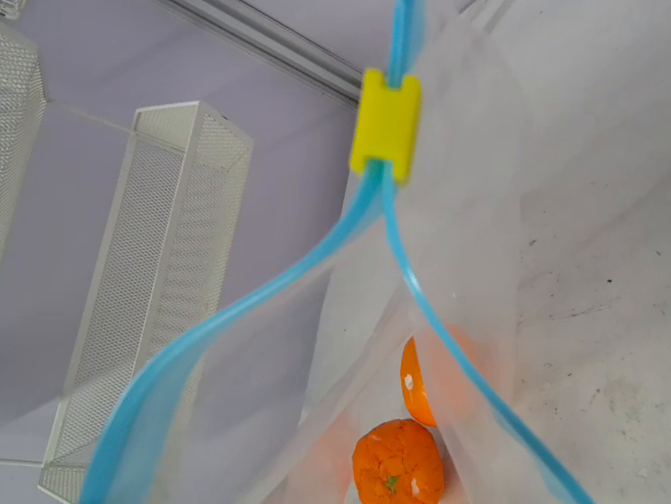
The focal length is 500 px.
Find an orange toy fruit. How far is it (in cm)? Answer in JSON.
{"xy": [400, 482], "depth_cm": 29.4}
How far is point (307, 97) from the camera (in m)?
0.632
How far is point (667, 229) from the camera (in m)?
0.239
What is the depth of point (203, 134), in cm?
41.6
